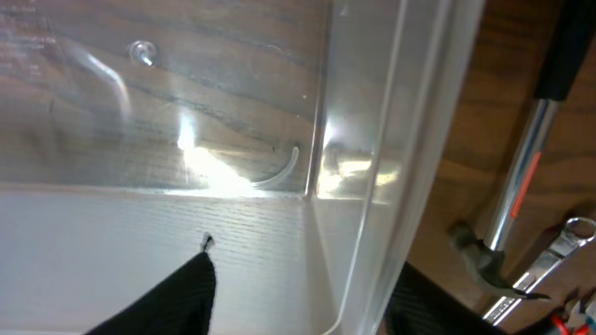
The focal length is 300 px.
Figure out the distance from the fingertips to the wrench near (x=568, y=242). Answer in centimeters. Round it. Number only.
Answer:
19
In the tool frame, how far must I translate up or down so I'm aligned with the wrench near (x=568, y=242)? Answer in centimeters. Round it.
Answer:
down: 5
